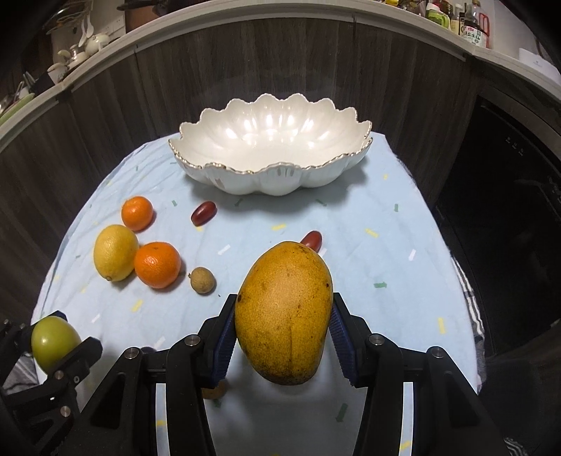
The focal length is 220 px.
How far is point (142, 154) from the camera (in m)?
0.365
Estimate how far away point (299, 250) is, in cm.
11.0
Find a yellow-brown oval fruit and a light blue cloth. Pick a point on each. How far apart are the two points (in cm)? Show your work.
Yellow-brown oval fruit: pixel (285, 296), depth ≈ 9.3 cm
Light blue cloth: pixel (377, 225), depth ≈ 22.1 cm
Offset across the image ≈ 11.0 cm
Depth offset = 22.1 - 9.3 = 12.8 cm
Distance = √(offset across the image² + depth offset²) = √(11.0² + 12.8²) = 16.9 cm
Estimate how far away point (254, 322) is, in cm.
9.1
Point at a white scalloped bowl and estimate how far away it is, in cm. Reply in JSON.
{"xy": [271, 146], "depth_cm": 33.5}
